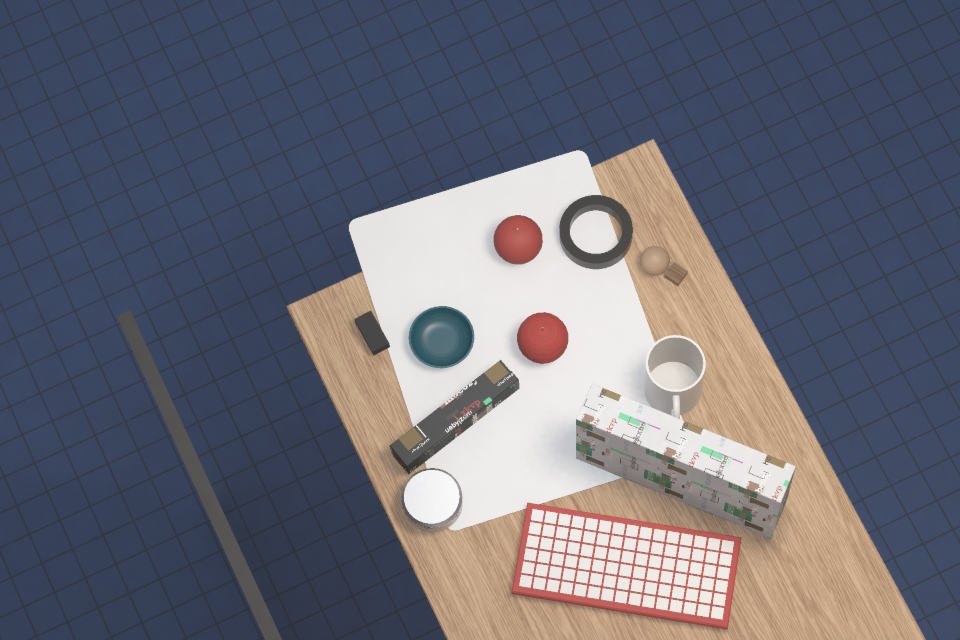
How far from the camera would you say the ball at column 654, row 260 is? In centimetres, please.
about 391 cm

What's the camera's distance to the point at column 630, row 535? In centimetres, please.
about 380 cm

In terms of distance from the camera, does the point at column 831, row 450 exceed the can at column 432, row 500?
yep

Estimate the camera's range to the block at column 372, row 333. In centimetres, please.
about 391 cm

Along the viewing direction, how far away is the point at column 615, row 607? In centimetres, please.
about 377 cm

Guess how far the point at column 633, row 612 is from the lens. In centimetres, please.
about 377 cm

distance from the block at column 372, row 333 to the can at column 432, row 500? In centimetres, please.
about 27 cm

